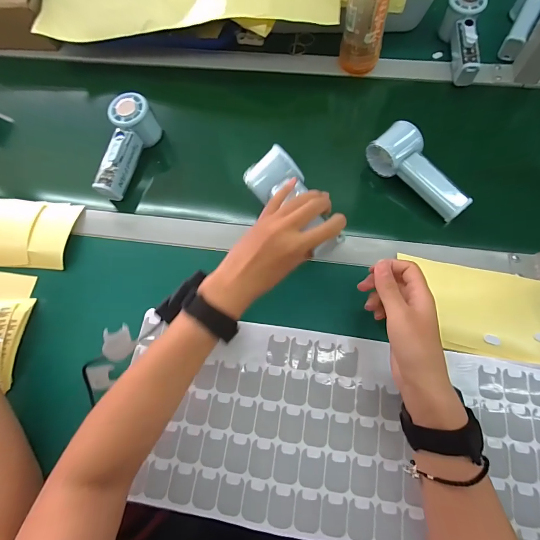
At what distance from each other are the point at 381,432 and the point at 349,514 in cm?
8.3

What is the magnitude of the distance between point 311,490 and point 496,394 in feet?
0.74

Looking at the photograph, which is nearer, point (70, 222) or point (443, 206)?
point (443, 206)

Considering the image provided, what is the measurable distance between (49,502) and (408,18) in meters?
0.79

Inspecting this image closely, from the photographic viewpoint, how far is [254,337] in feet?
1.25

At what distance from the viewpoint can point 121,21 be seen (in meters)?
0.51

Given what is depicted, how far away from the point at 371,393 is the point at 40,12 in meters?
0.78

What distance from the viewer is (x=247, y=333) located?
38.2 cm

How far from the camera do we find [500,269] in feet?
1.28

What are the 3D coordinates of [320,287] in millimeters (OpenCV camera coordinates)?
(72, 25, 441)

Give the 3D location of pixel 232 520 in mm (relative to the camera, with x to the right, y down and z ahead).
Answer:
(-37, 252, 327)

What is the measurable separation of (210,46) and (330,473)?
0.68m

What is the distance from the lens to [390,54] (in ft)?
1.86

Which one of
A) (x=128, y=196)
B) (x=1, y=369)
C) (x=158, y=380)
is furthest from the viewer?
(x=128, y=196)

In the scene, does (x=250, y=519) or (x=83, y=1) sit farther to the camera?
(x=83, y=1)

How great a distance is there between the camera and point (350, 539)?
312 mm

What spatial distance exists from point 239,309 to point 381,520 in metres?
0.25

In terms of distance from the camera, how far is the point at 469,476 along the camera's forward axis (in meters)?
0.25

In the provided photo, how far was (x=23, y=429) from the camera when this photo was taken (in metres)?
0.38

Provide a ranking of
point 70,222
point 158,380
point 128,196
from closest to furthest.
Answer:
point 158,380 → point 70,222 → point 128,196

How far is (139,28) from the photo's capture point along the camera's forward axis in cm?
50.0

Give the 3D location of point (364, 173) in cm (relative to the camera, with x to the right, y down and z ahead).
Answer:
(15.1, -15.2, 48.7)

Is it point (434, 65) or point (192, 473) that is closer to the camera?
point (192, 473)
